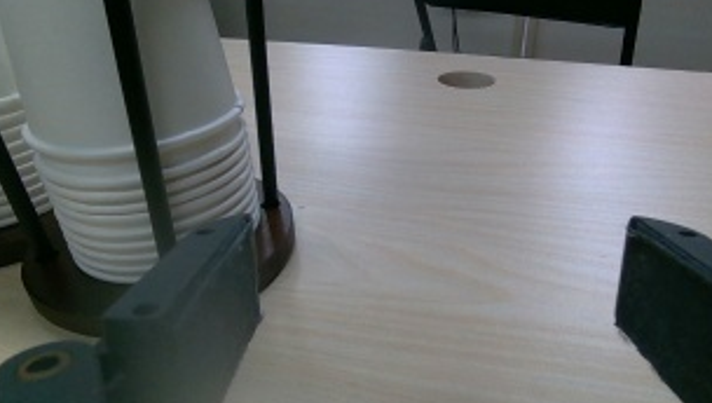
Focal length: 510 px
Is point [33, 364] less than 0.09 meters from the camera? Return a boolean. true
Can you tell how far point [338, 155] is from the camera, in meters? 0.309 meters
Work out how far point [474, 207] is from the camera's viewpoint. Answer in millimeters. 252 millimeters
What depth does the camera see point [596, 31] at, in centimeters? 136.5 centimeters
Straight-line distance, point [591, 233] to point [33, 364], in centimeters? 22.2 centimeters
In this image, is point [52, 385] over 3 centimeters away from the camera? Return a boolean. true
